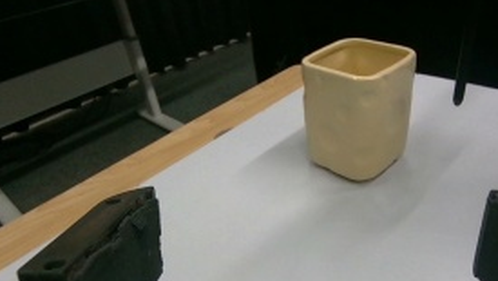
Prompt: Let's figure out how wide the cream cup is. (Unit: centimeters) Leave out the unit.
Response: 10.0

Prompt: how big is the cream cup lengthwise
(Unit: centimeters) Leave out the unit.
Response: 14.2

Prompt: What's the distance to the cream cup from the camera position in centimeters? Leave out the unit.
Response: 33.3

